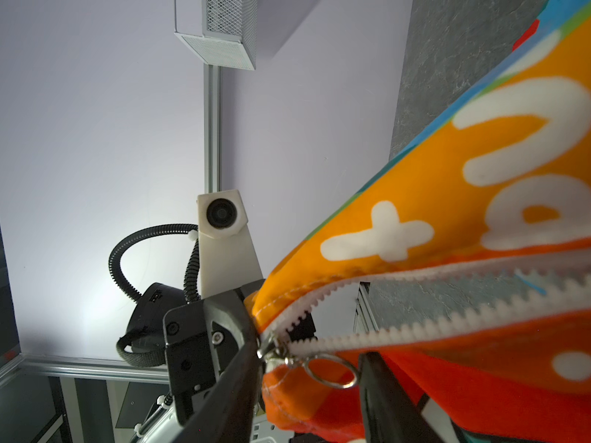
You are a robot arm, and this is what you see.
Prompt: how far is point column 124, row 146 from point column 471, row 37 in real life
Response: 0.669 meters

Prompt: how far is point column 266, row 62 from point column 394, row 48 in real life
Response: 0.268 meters

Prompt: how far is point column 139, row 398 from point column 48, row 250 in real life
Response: 0.500 meters

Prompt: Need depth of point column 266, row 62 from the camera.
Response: 0.521 meters

